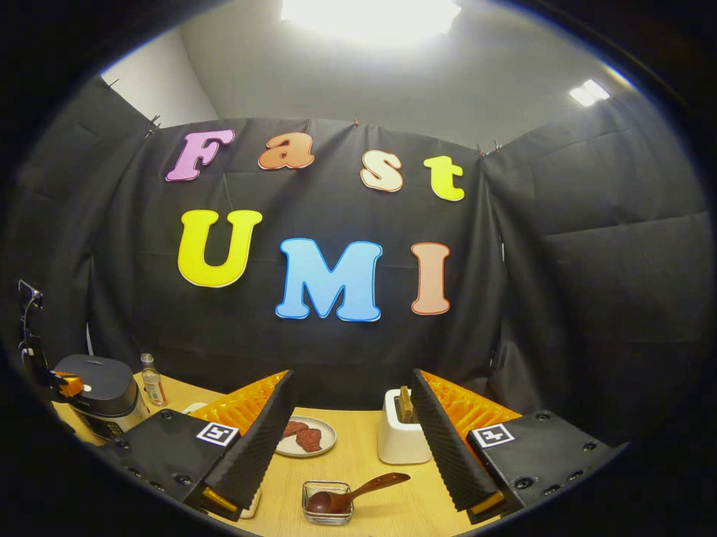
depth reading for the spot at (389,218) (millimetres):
863
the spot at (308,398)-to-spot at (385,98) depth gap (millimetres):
940
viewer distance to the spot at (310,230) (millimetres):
799
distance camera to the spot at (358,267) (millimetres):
803
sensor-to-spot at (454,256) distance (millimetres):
893
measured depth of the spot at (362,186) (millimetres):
866
